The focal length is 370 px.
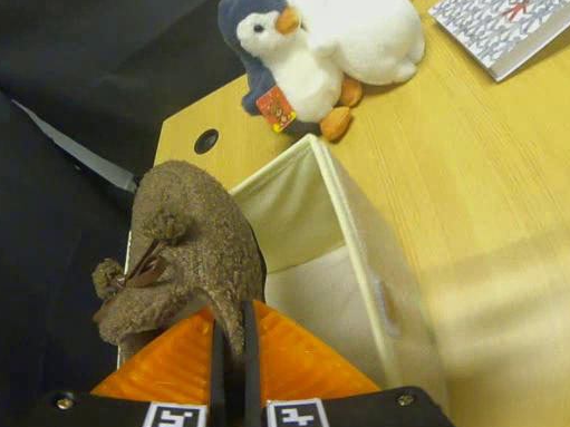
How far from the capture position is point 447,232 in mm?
340

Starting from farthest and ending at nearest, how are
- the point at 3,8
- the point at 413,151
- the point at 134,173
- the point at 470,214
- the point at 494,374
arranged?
the point at 134,173 > the point at 3,8 > the point at 413,151 > the point at 470,214 > the point at 494,374

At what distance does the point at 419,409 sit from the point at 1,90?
1.03 meters

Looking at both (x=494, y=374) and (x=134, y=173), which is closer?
(x=494, y=374)

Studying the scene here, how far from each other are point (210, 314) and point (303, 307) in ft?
0.81

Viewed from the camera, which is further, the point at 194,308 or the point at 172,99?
the point at 172,99

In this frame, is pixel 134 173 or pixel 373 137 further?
pixel 134 173

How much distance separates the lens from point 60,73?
2.222ft

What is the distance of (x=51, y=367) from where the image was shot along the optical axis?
0.64 meters

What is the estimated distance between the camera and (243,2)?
1.082 ft

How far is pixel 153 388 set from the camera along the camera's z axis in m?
0.09

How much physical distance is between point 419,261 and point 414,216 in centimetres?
5.5

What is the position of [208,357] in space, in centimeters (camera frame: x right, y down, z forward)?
(-2.3, 5.4, 10.8)

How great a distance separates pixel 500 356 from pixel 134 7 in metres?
0.85

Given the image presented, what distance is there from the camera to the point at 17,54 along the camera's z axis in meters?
0.60

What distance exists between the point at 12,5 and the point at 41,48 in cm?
14.6

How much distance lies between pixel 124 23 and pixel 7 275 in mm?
681

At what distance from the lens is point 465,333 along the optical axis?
0.944 ft

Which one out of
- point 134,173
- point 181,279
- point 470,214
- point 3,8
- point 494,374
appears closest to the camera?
point 181,279

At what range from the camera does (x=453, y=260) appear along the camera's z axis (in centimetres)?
32.7

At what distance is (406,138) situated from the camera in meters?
0.41

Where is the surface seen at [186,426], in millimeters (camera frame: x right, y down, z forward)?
(-19, 57, 68)

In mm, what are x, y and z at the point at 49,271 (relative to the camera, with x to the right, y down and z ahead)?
(-533, 175, 716)
